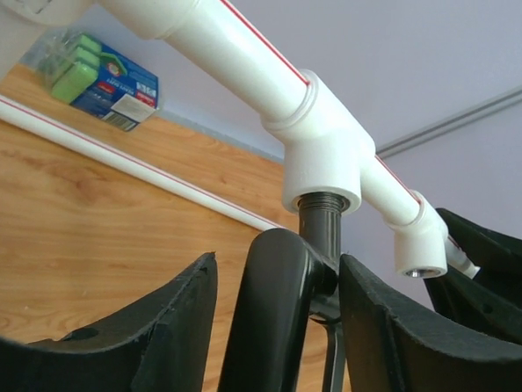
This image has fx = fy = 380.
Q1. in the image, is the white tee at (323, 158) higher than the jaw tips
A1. yes

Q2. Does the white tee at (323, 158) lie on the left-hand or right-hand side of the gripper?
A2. right

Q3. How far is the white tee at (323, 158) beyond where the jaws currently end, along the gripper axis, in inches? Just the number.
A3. 1.9

